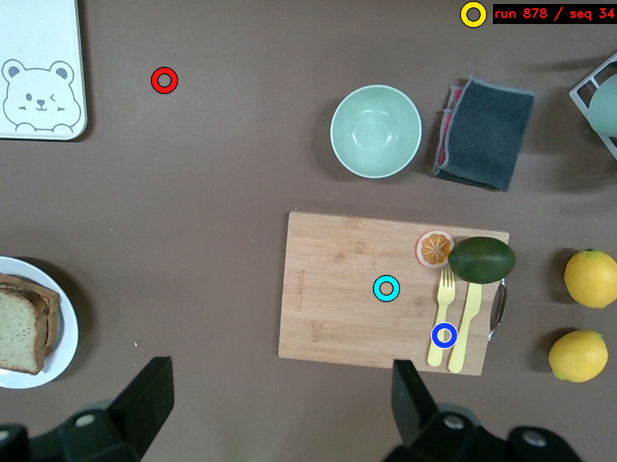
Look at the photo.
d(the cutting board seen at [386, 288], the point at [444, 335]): 4.8 inches.
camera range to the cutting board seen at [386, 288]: 22.4 inches.
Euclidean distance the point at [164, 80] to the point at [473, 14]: 17.4 inches.
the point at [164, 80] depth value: 21.1 inches.
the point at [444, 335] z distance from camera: 22.8 inches.
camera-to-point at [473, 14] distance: 19.9 inches.
